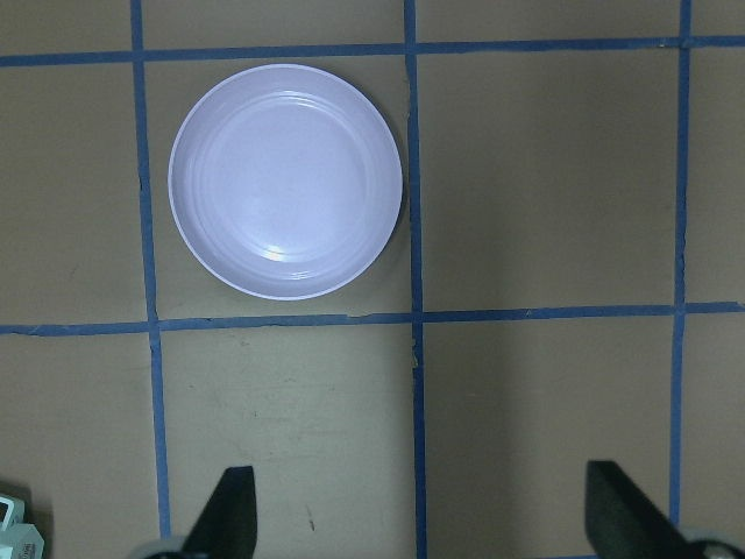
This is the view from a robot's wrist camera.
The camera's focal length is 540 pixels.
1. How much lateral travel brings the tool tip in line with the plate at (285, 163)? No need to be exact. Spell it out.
left by ten centimetres
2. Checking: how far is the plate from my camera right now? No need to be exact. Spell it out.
forty-eight centimetres
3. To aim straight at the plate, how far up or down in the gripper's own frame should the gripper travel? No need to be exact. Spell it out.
up by thirteen centimetres
